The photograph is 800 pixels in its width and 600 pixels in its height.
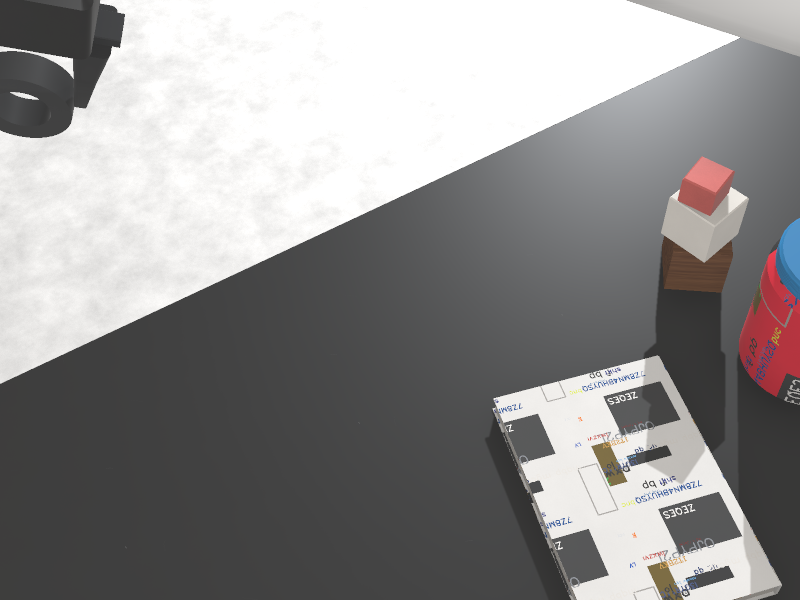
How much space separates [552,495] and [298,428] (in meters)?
0.18

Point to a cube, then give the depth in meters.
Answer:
(702, 226), 0.821 meters

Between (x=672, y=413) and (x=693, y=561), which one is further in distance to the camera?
(x=672, y=413)

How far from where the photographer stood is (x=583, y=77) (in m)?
2.16

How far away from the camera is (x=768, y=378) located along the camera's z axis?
0.81 meters

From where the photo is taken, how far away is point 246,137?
81.84 inches

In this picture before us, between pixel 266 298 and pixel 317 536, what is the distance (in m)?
0.21

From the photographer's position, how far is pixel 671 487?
76.3cm

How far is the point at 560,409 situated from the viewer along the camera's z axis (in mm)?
802

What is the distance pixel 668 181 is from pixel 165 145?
1299 millimetres

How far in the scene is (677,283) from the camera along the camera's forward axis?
878 mm

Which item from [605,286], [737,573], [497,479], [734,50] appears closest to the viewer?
[737,573]

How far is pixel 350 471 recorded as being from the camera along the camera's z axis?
0.79 meters

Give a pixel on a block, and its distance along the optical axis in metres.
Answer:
(705, 186), 0.803 metres

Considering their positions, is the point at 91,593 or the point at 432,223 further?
the point at 432,223

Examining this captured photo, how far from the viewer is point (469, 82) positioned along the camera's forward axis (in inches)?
85.02

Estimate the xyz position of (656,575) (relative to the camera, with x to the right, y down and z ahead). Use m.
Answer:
(0.161, 0.173, 0.725)

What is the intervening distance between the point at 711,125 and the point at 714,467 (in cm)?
35.0

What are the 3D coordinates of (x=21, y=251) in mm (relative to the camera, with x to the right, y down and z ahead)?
(-630, -81, 1919)
